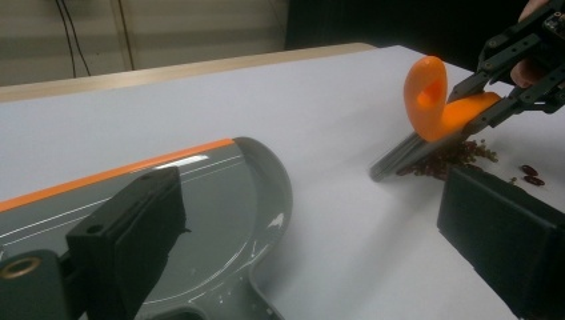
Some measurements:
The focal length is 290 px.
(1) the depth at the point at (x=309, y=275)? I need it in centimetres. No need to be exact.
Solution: The camera is 18cm from the point at (x=309, y=275).
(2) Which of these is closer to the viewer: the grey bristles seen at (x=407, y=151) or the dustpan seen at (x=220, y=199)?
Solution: That's the dustpan.
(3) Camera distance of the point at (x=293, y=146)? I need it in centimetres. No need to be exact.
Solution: Close to 29cm.
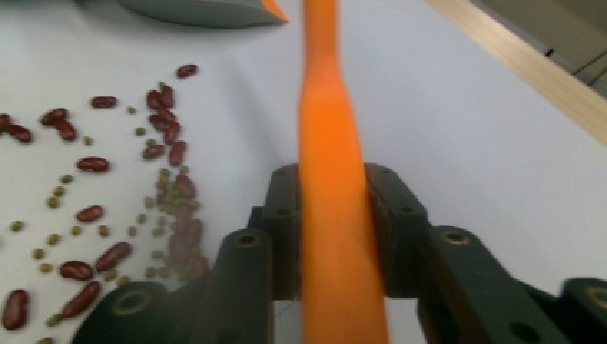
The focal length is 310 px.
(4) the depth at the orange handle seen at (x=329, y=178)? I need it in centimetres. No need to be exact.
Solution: The camera is 9cm from the orange handle seen at (x=329, y=178).
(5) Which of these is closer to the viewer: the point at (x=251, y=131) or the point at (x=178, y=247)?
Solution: That's the point at (x=178, y=247).
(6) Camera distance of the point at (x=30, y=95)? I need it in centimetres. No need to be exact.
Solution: Close to 19cm.
